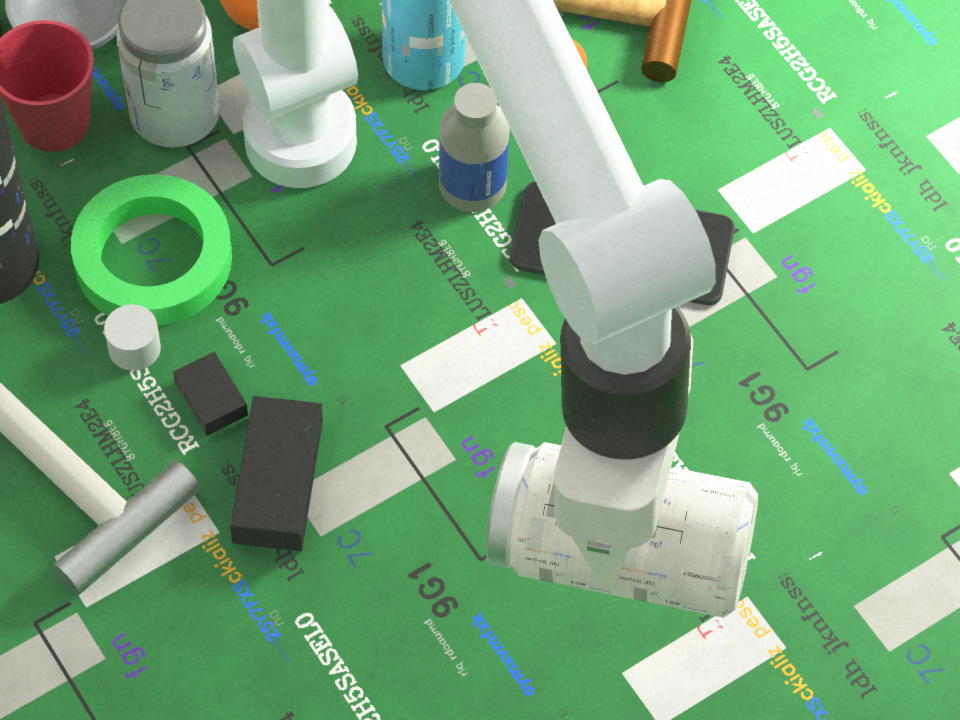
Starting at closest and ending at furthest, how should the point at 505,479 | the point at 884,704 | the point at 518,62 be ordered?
the point at 518,62 → the point at 505,479 → the point at 884,704

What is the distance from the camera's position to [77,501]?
1.77 metres

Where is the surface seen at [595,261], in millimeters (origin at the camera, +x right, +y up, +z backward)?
(57, 49, -1287)

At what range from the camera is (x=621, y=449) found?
4.639 feet

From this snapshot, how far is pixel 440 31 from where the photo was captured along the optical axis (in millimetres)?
1891

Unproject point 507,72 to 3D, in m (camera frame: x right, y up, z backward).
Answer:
(0.014, 0.146, -1.321)

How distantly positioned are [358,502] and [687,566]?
344 millimetres

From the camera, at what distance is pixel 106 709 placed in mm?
1712

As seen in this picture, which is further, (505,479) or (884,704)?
(884,704)

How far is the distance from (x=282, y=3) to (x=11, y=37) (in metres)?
0.26

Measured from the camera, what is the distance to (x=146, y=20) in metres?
1.84

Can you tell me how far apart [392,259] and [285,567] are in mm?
255

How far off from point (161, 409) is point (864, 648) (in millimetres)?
513

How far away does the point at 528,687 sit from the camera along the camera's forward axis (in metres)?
1.73

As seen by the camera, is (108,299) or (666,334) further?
(108,299)

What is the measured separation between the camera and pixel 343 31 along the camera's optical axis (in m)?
1.82

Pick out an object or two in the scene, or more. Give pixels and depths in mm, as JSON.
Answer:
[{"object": "hammer", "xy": [94, 496], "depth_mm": 1760}, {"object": "jar", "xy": [655, 570], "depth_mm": 1520}]

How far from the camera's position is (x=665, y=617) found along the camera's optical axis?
175.3 centimetres
